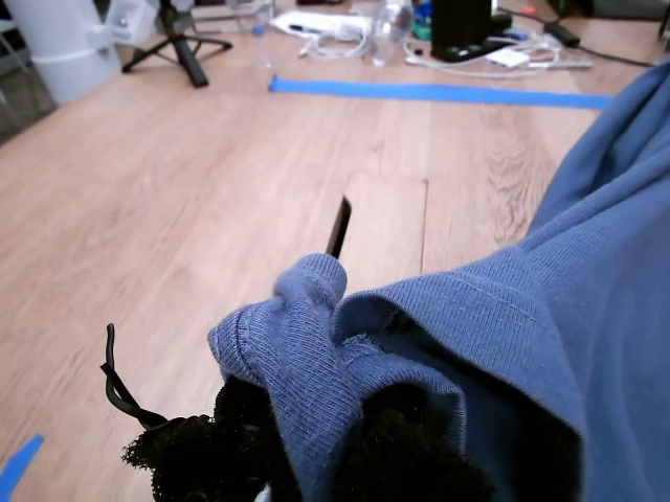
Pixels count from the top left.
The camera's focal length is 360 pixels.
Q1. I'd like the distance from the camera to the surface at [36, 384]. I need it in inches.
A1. 9.5

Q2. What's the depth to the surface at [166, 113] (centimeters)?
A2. 54.1

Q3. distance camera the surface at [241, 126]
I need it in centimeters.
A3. 49.4

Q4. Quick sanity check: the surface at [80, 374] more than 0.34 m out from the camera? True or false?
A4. False.

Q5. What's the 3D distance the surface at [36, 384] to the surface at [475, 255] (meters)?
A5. 0.335

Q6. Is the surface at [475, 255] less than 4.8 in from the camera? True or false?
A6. False.

